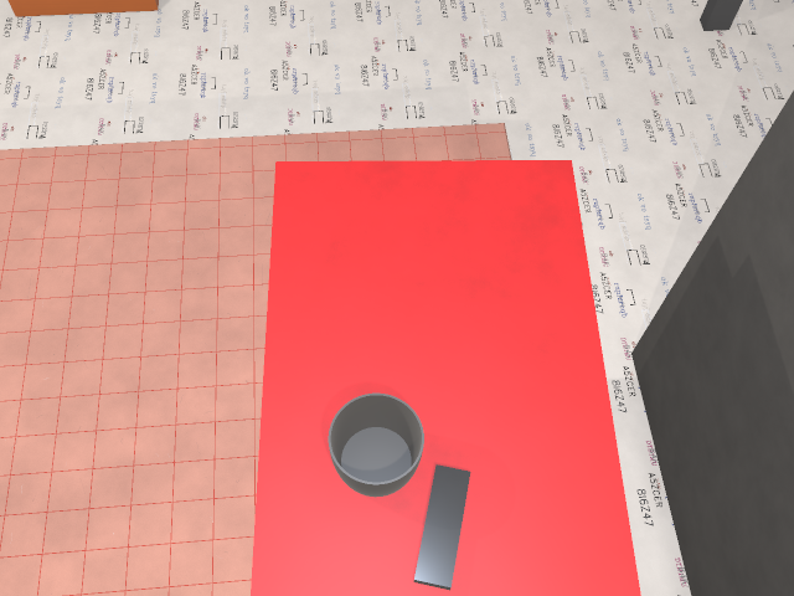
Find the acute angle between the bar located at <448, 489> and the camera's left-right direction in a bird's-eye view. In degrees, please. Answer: 78°
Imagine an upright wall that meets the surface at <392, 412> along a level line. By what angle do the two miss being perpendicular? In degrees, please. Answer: 85°
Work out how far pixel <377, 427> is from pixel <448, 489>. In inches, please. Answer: 3.4 inches
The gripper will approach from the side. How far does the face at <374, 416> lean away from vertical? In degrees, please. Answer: 10°
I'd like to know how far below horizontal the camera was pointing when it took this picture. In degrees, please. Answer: 61°
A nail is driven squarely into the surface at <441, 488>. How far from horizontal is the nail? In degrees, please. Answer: 90°
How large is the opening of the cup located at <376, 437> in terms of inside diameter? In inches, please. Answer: 3.0 inches
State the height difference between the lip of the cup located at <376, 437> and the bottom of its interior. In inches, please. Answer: 2.3 inches
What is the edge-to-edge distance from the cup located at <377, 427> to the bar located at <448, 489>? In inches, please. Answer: 0.7 inches
